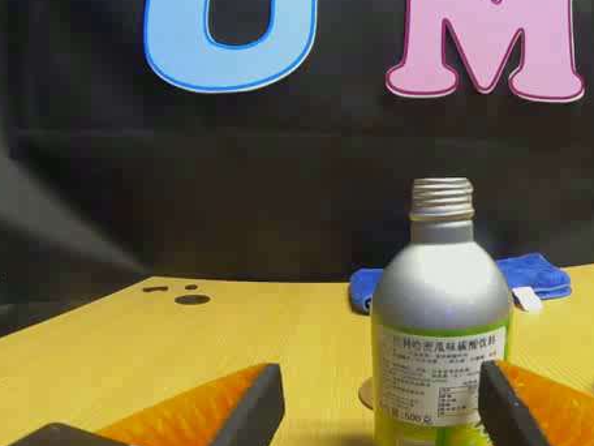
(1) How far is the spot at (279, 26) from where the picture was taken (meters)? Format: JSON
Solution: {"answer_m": 0.508}
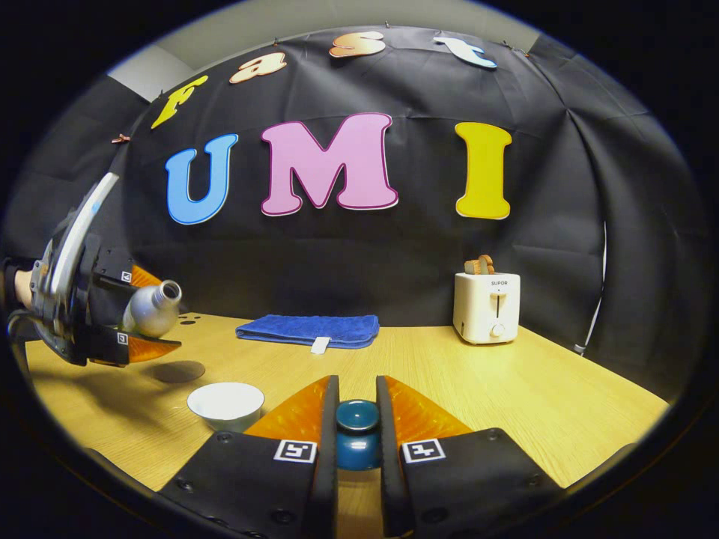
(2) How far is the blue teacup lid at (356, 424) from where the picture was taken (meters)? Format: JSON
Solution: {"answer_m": 0.086}
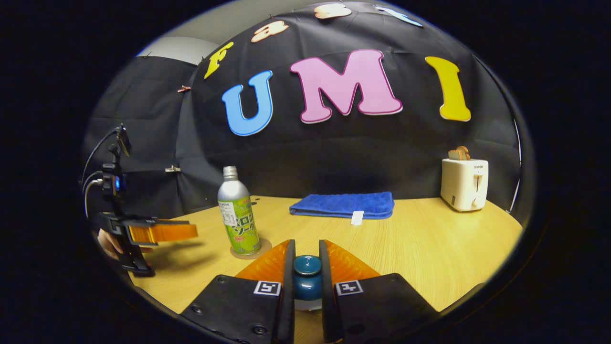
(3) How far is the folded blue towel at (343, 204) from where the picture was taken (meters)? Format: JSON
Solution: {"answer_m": 0.515}
